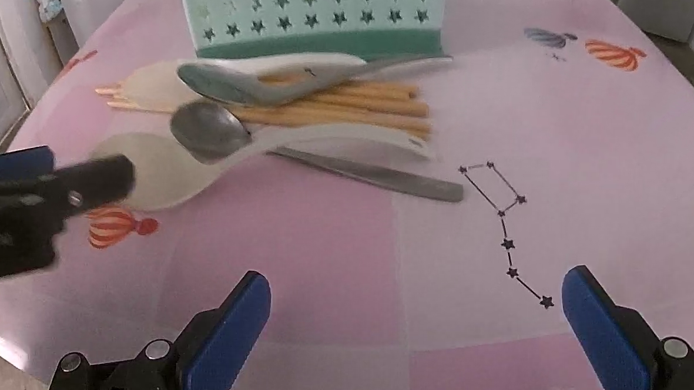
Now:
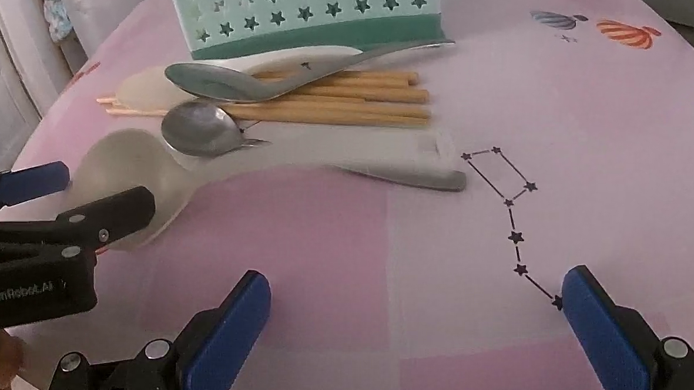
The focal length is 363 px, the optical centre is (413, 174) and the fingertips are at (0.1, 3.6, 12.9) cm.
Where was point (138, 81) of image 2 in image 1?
[143, 76]
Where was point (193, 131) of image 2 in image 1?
[202, 130]
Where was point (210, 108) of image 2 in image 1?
[218, 109]
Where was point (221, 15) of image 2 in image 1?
[229, 16]
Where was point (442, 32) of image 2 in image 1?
[441, 47]
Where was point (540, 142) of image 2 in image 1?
[531, 158]
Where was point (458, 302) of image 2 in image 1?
[457, 301]
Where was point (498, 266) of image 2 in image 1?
[491, 269]
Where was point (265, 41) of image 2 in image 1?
[270, 45]
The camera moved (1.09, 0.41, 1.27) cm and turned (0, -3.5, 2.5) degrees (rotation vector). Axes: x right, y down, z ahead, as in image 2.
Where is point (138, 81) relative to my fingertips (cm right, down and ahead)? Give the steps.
Same point in image 1: (143, 76)
Lens distortion: too large to triangulate
Estimated depth ≈ 18.0 cm
Right of the camera ≈ -17.9 cm
Down from the camera ≈ -6.0 cm
From the fingertips = (right, down, depth) - fingertips = (-17.9, -6.0, 18.0) - (0.1, 3.6, 12.9) = (-18.0, -9.6, 5.1) cm
Between the fingers? no
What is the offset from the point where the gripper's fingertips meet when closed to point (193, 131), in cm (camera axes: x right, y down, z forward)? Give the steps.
Same point in image 1: (202, 130)
Lens distortion: too large to triangulate
Estimated depth ≈ 16.3 cm
Right of the camera ≈ -11.5 cm
Down from the camera ≈ -2.2 cm
From the fingertips = (right, down, depth) - fingertips = (-11.5, -2.2, 16.3) - (0.1, 3.6, 12.9) = (-11.6, -5.8, 3.4) cm
Between the fingers? no
